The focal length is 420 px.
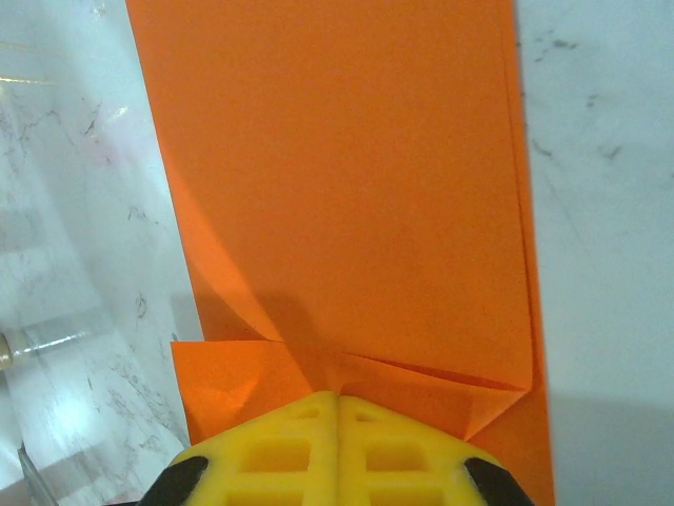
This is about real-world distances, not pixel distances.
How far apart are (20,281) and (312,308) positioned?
0.33 metres

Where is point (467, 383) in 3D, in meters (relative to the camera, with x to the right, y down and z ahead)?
(0.022, 0.021, 0.070)

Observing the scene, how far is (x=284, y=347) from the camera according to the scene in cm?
10.3

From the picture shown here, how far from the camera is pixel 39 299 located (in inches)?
11.15

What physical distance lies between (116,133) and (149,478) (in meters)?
0.17

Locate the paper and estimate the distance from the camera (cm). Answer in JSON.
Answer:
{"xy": [348, 180], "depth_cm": 7.8}

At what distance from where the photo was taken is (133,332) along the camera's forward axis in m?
0.17

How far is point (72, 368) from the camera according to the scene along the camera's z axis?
0.26m

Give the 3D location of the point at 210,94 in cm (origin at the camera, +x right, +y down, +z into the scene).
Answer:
(-3.1, -4.0, 10.1)

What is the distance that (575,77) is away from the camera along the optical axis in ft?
0.17

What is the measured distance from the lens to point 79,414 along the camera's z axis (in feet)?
0.90

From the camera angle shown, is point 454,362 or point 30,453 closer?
point 454,362

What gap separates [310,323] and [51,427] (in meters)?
0.39

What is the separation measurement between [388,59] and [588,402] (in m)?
0.06

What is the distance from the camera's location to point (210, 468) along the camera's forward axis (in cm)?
6.1

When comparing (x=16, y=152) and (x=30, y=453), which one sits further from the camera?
(x=30, y=453)

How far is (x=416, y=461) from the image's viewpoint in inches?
2.76
